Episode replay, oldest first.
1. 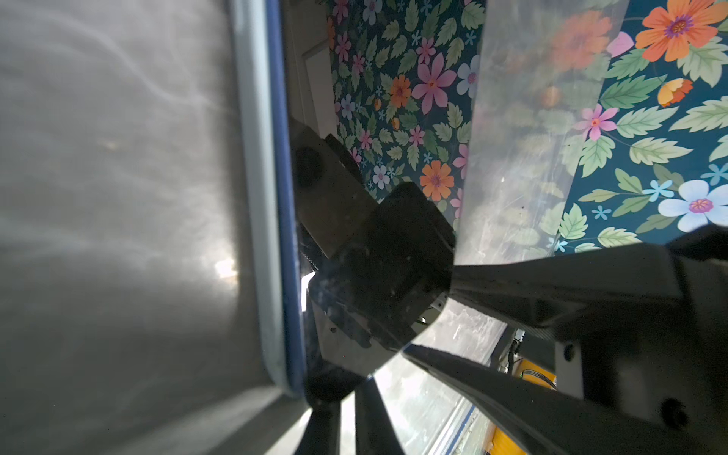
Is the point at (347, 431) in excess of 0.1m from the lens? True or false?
false
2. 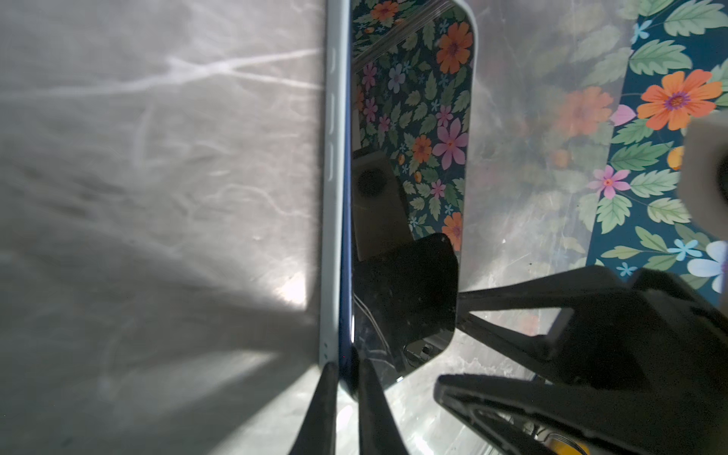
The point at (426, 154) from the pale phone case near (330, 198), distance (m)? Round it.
I'd say 0.05m.
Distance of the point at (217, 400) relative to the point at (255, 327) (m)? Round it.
Just about 0.02m.
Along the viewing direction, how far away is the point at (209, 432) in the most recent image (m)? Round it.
That's 0.08m.
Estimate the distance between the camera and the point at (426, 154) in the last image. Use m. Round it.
Approximately 0.11m.
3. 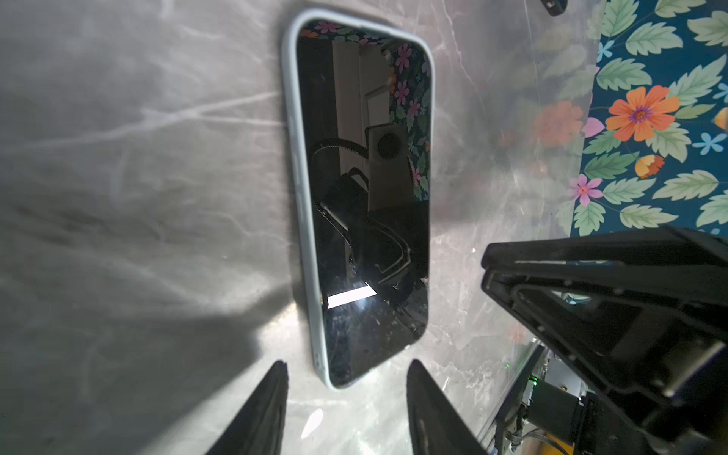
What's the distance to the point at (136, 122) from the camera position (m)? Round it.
Looks like 0.07m.
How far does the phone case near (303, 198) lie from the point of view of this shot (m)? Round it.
It's 0.10m away.
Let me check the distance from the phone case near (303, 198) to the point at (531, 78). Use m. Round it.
Straight line: 0.29m.
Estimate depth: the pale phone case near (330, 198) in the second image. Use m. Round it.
Approximately 0.09m.
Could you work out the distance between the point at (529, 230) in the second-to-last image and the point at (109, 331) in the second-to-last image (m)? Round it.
Estimated: 0.30m.
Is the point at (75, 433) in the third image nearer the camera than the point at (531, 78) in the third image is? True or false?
true
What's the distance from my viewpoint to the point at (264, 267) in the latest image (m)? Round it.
Around 0.10m.
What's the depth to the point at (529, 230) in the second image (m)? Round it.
Roughly 0.25m.
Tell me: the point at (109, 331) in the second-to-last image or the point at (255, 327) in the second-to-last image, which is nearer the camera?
The closer one is the point at (109, 331) in the second-to-last image.
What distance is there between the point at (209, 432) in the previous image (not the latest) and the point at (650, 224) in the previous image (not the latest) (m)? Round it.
I'd say 0.76m.
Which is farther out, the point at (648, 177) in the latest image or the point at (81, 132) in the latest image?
My answer is the point at (648, 177) in the latest image.
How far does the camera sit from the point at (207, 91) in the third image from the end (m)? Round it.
The camera is 0.05m from the point at (207, 91) in the third image from the end.
